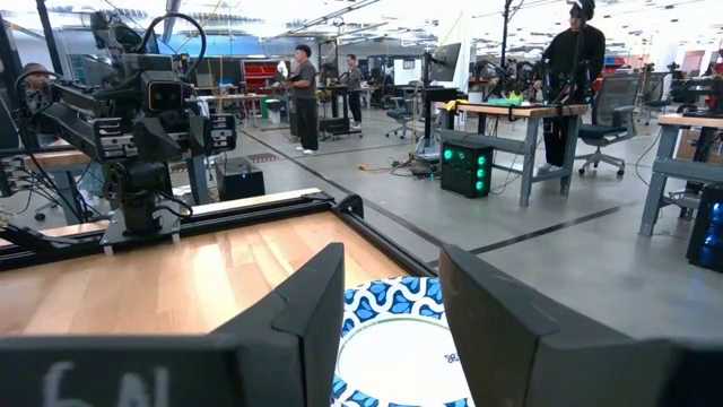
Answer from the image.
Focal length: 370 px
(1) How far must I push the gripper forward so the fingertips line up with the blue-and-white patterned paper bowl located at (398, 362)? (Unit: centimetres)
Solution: 17.3
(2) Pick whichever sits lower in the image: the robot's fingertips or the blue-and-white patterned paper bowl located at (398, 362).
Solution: the blue-and-white patterned paper bowl located at (398, 362)
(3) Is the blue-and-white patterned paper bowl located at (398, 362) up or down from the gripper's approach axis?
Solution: down
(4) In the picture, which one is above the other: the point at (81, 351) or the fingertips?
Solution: the fingertips
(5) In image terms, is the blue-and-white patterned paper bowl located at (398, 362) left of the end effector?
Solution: no
